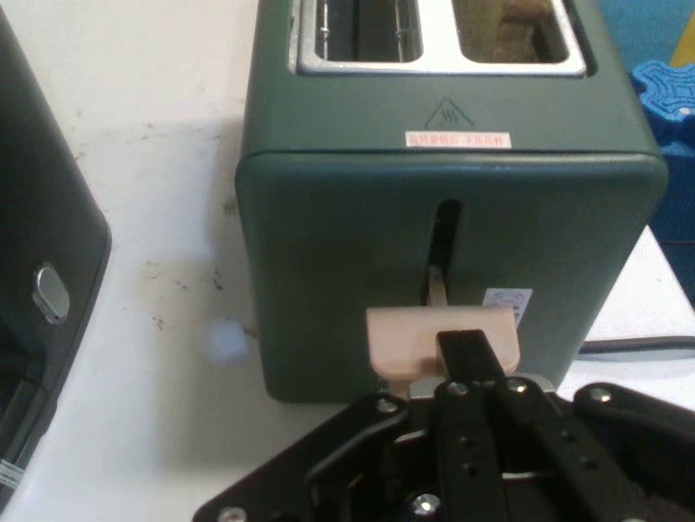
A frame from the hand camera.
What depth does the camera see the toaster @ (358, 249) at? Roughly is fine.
Around 8 in

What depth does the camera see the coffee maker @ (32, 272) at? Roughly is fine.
Around 11 in

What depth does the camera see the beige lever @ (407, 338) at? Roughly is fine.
Around 8 in

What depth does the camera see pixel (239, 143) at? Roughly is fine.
Around 16 in

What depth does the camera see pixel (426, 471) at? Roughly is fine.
Around 5 in

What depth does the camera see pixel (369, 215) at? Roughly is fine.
Around 8 in

